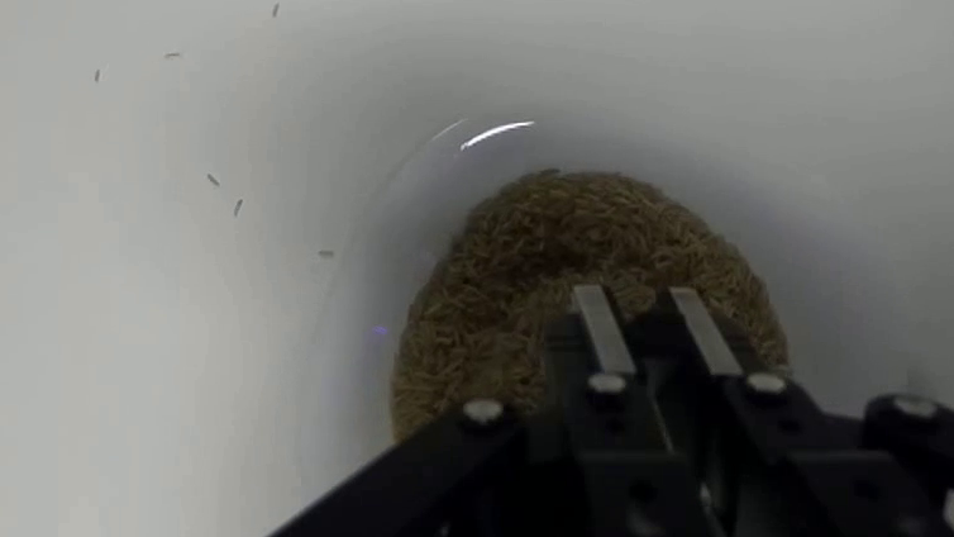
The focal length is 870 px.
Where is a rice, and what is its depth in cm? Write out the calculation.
Pixel: (463, 336)
Endpoints: (407, 317), (743, 254)
Span in the image = sqrt((743 - 407)^2 + (317 - 254)^2) = 342 px
Physical span ≈ 13.6 cm
Depth = focal length * physical span / span in the image = 870 * 13.6 / 342 = 34.6 cm
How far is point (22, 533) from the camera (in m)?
0.37
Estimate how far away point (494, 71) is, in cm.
40.2
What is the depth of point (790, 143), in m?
0.38
